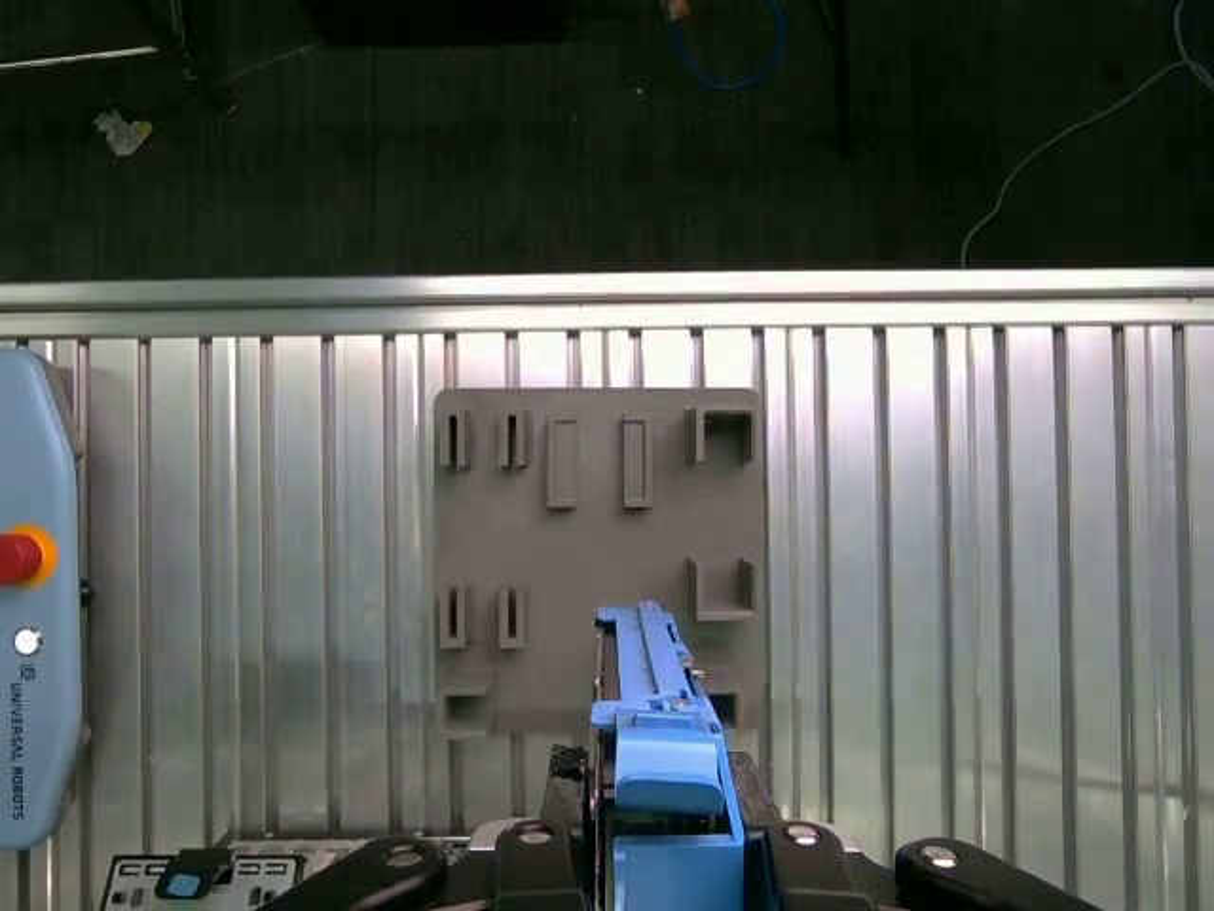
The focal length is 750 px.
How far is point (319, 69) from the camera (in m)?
1.307
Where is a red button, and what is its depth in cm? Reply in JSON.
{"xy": [19, 549], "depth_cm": 41.9}
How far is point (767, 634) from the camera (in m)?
0.486
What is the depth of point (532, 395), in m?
0.473
